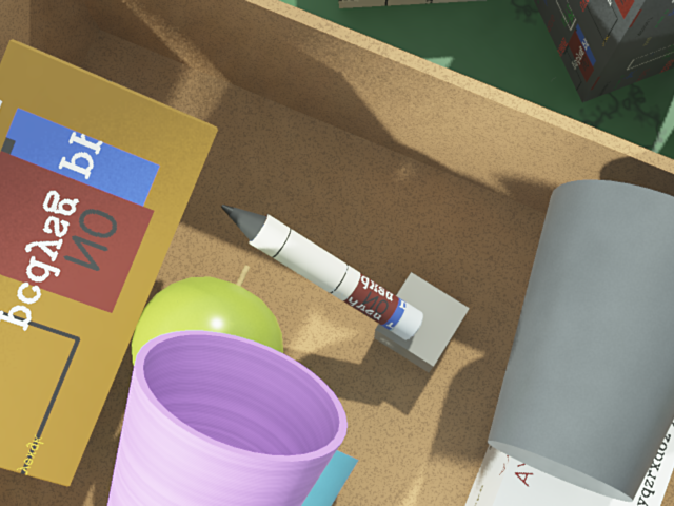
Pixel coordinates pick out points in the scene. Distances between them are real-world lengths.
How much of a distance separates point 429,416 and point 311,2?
243mm

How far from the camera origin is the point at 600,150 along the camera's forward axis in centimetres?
40.6

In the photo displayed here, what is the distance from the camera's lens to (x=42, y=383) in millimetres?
404

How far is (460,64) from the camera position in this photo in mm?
537

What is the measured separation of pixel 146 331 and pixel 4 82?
0.113 metres

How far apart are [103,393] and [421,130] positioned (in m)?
0.197

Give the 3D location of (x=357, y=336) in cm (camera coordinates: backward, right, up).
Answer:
(-50.2, 1.1, -4.4)

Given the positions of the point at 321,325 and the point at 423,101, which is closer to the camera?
the point at 423,101

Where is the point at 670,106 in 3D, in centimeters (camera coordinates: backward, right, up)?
(-52.9, 18.7, 8.2)

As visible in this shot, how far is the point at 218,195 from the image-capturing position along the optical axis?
1.709ft

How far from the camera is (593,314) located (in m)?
0.356

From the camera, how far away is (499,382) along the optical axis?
0.495 m

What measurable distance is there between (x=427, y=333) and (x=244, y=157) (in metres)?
0.144

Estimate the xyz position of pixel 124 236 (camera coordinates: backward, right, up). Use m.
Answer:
(-0.401, -0.089, 0.007)

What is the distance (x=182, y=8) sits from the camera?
46.0cm

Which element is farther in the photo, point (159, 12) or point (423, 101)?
point (159, 12)

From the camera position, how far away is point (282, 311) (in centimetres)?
50.6

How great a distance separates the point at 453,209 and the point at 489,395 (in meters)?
0.102

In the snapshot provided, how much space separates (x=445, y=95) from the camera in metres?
0.422

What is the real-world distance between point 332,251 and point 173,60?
0.465 ft
